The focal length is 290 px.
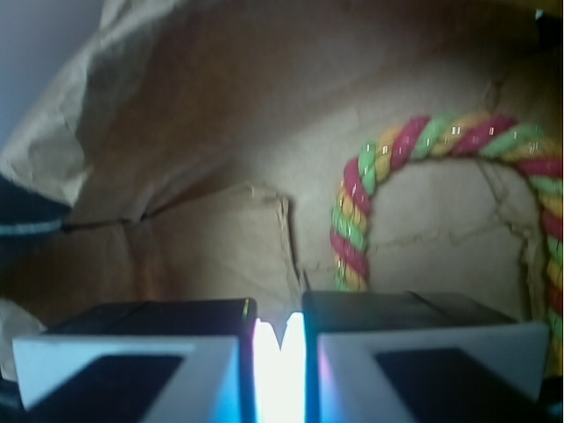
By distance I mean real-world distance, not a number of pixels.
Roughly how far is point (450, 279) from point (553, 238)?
0.048 metres

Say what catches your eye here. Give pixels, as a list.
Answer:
- paper bag [176, 132]

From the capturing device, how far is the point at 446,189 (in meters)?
0.135

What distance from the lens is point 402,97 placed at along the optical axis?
0.139 metres

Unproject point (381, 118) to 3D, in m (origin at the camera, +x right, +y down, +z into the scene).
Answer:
(0.057, -0.049, 0.143)

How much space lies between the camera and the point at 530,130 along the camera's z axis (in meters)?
0.115

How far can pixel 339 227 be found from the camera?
15.1 cm

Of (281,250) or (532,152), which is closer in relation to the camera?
(532,152)

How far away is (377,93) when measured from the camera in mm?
143

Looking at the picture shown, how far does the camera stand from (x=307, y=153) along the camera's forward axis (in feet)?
0.513

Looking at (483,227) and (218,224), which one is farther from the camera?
(218,224)

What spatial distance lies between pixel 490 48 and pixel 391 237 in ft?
0.334

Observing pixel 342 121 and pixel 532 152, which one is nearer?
pixel 532 152

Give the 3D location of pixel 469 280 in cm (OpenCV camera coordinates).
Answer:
(9.5, 3.1, 13.2)

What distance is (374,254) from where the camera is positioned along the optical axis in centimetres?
14.7

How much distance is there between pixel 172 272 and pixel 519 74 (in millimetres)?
215

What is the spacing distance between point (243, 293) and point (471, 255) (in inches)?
4.71

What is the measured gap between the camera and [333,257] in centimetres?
15.2
